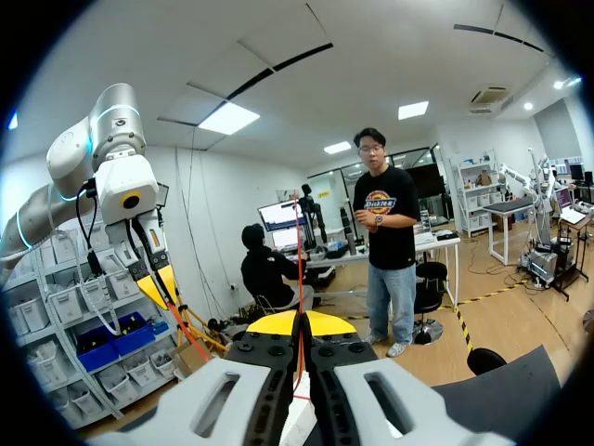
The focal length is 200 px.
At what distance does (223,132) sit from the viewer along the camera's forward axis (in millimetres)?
2340

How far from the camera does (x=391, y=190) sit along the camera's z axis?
3.499 ft

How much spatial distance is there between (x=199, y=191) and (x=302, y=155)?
2757 mm

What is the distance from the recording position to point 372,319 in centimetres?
138.5

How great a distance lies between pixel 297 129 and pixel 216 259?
2.422 metres

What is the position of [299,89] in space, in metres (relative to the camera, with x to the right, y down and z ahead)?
(-0.027, -1.565, 1.830)

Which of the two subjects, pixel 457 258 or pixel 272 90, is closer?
pixel 457 258

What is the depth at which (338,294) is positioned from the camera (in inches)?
93.66

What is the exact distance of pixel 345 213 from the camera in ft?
17.064

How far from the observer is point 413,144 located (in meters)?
4.722

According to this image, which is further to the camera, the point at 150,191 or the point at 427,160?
the point at 427,160

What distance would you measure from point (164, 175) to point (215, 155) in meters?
1.106

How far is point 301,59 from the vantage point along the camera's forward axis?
130.3 cm

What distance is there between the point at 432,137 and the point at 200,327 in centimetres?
642.2

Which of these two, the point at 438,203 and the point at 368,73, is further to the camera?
the point at 438,203

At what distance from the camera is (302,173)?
5.995 m

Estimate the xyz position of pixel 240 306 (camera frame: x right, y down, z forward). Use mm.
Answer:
(-959, 1240, 2805)
